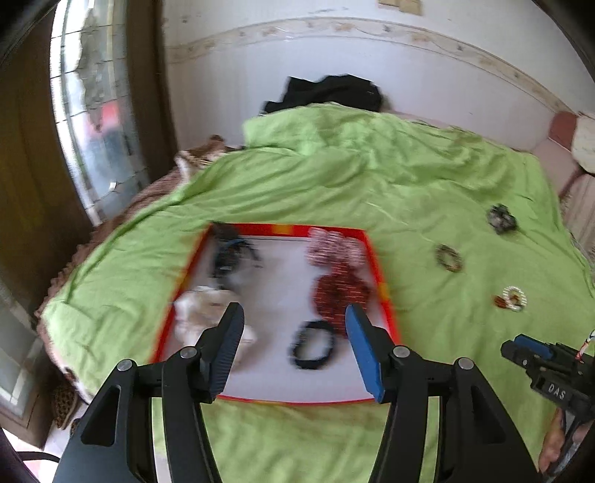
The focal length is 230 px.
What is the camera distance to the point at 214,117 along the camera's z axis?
925 millimetres

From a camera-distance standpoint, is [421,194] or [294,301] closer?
[294,301]

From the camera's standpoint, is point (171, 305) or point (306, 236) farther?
point (306, 236)

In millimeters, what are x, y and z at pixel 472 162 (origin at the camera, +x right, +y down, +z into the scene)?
(509, -248, 481)

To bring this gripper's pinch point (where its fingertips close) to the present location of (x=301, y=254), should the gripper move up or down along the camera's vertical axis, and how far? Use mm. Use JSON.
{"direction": "up", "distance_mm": 26}

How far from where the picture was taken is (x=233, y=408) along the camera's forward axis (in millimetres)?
179

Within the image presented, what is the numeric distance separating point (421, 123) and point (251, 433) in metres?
0.785

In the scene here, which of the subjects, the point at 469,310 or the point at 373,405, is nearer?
the point at 373,405

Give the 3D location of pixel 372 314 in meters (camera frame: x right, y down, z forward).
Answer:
(0.097, 0.084, 0.269)

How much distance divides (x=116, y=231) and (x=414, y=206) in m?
0.651

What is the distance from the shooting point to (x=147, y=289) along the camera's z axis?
0.913 feet

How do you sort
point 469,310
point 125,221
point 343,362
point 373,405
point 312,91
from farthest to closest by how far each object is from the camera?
point 312,91, point 125,221, point 469,310, point 343,362, point 373,405

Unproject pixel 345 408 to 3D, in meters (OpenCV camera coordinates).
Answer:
(0.049, 0.160, 0.184)

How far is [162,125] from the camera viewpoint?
33.45 inches

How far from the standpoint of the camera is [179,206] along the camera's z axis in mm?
432

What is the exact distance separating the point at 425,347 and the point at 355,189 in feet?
1.321

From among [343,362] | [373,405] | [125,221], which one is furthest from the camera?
[125,221]

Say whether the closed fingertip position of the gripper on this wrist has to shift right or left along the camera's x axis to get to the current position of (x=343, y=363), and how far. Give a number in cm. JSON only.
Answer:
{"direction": "right", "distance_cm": 5.1}

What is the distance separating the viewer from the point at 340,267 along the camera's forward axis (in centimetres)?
28.6

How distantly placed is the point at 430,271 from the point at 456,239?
139 mm

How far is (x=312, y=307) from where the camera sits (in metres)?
0.274

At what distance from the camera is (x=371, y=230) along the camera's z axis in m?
0.414

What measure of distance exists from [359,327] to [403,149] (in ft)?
1.969

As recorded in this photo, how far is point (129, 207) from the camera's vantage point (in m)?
0.496

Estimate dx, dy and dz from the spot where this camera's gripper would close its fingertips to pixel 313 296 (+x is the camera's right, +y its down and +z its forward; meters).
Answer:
(0.019, 0.018, 0.117)

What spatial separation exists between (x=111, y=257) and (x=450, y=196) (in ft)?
2.612

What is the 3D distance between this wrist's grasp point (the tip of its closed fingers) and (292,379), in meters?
0.126
